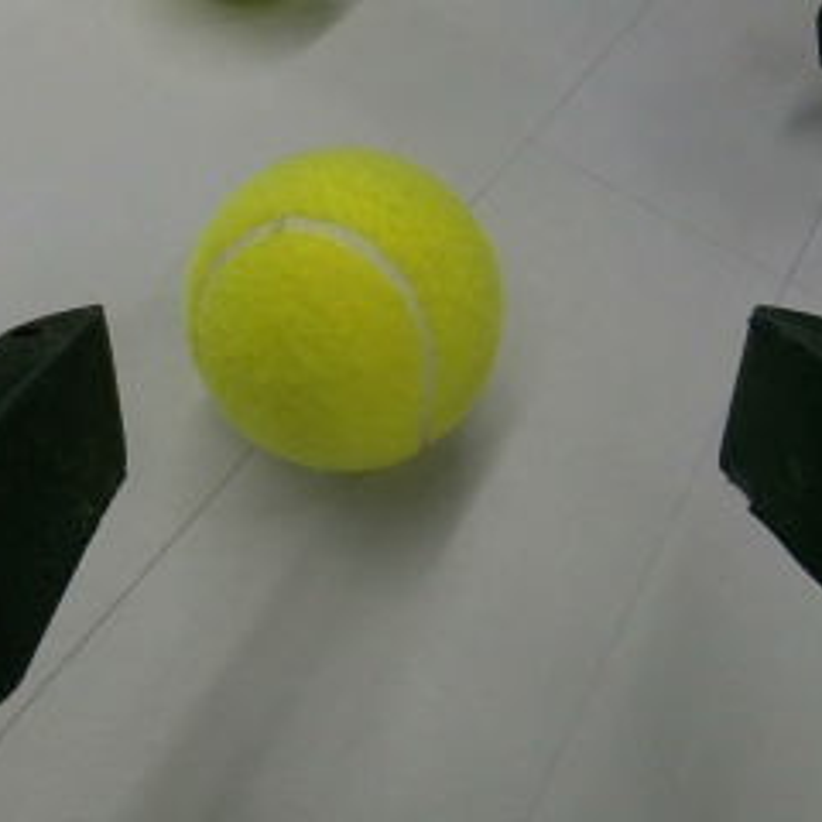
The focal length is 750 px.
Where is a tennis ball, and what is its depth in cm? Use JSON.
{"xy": [344, 289], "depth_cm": 13.0}
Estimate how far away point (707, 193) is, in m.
0.24
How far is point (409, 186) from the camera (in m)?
0.14
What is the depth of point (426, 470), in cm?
18.0
